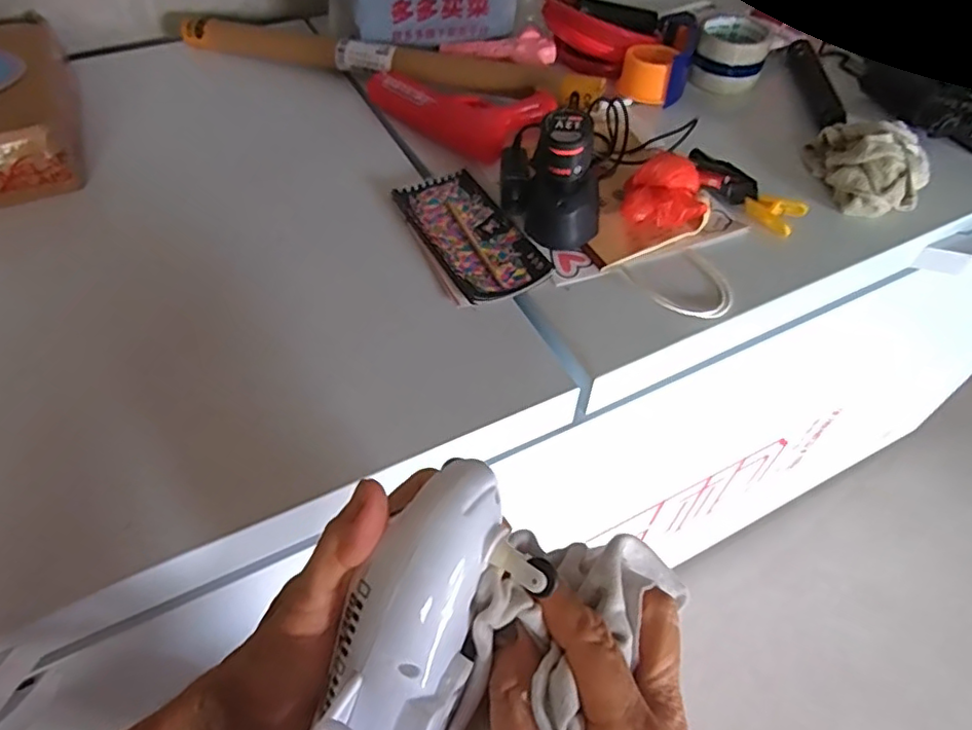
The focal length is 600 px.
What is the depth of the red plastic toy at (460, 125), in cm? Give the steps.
Edges: (364, 84), (555, 108)
Real size ~ 22.2 cm
Size in the image = sqrt((555 - 364)**2 + (108 - 84)**2) = 193 px
Distance from the camera = focal length * real size / size in the image = 600 * 22.2 / 193 = 69.0 cm
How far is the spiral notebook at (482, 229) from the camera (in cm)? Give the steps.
Edges: (441, 176), (514, 295)
Real size ~ 13.4 cm
Size in the image = sqrt((514 - 441)**2 + (295 - 176)**2) = 140 px
Distance from the camera = focal length * real size / size in the image = 600 * 13.4 / 140 = 57.4 cm
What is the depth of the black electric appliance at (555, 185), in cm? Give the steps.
Edges: (560, 107), (560, 250)
Real size ~ 13.4 cm
Size in the image = 250 - 107 = 143 px
Distance from the camera = focal length * real size / size in the image = 600 * 13.4 / 143 = 56.2 cm
